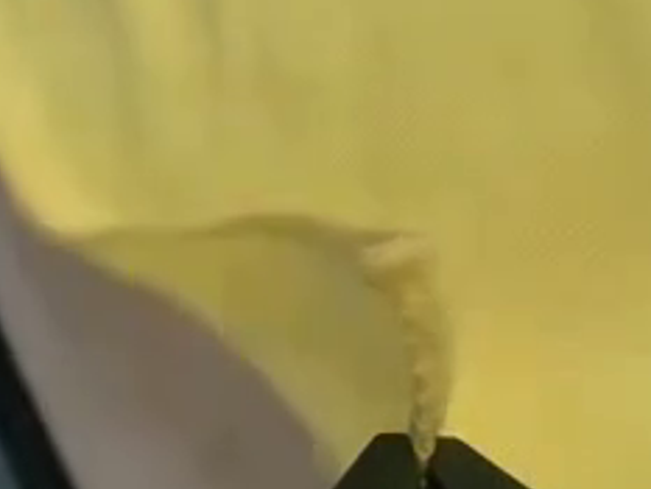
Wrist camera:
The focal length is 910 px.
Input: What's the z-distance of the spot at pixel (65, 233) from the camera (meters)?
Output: I'd say 0.251m.
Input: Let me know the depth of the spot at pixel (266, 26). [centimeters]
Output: I'd say 23.3cm.
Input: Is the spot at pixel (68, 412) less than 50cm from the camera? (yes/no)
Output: Yes.
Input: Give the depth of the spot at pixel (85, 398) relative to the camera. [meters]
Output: Approximately 0.253m.
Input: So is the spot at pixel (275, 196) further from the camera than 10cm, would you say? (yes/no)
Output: Yes.
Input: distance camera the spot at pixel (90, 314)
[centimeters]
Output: 25.7cm, roughly.
